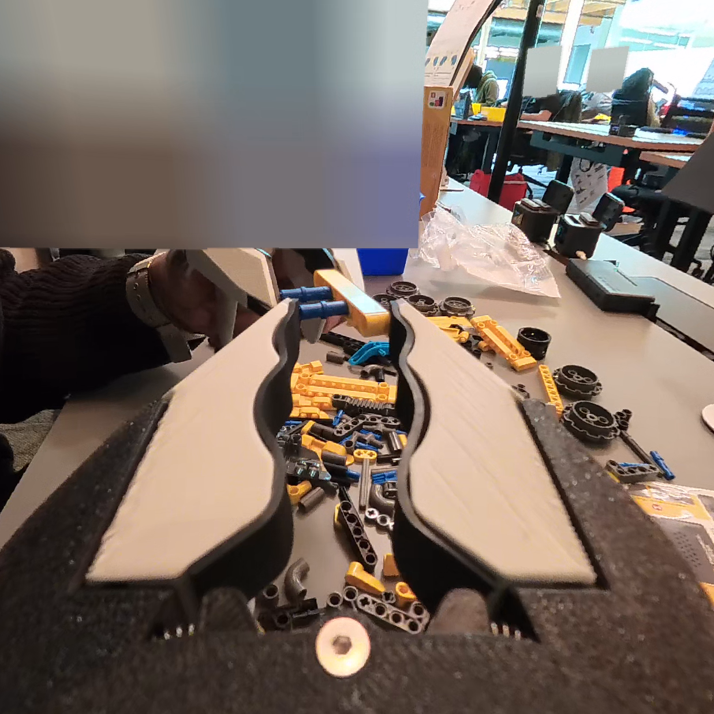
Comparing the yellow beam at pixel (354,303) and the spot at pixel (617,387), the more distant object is the spot at pixel (617,387).
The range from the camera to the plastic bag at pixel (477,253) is 59.2 centimetres.
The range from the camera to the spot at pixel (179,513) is 7.1 centimetres.
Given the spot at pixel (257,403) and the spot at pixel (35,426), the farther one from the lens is the spot at pixel (35,426).
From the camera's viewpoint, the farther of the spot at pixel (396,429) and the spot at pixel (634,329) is the spot at pixel (634,329).
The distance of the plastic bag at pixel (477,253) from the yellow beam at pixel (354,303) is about 47.7 centimetres.
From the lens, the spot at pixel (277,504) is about 7.3 centimetres away.
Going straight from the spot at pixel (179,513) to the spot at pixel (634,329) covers 55.6 centimetres.
